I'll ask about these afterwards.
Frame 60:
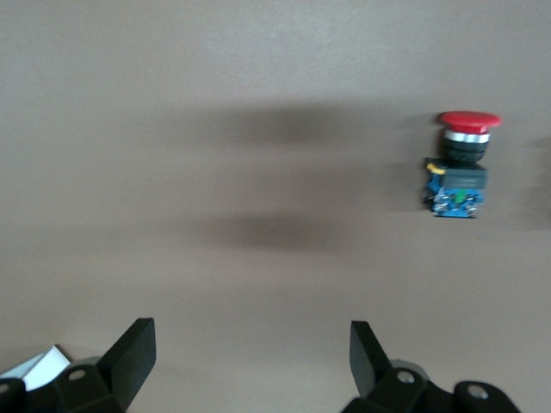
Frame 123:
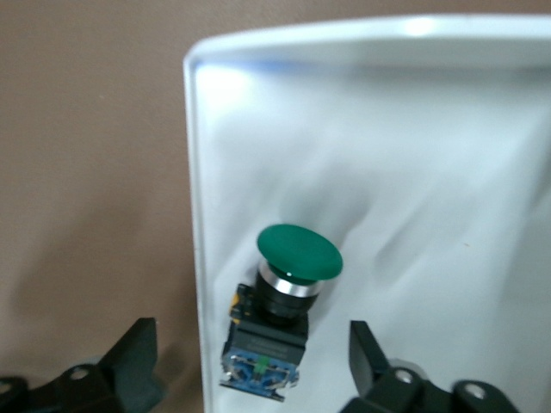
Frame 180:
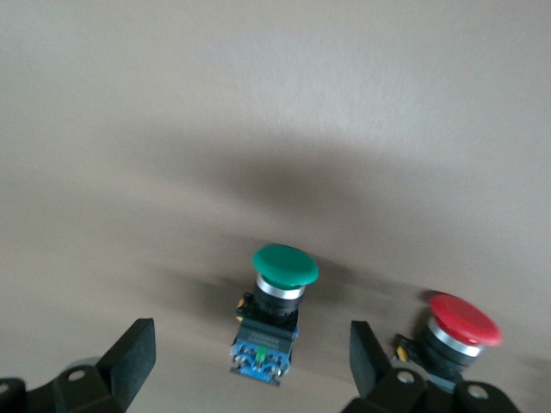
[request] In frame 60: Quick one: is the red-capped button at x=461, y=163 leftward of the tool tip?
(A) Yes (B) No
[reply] B
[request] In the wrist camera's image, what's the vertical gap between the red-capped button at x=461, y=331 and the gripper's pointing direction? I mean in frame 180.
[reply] 0.4 inches down
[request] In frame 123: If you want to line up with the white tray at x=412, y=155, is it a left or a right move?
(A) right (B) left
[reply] A
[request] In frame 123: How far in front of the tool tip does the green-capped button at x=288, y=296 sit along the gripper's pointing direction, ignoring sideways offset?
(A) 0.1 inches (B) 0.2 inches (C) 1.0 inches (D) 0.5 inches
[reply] C
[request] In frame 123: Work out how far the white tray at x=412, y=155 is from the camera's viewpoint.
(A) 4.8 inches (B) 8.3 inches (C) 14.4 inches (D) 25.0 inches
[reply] B
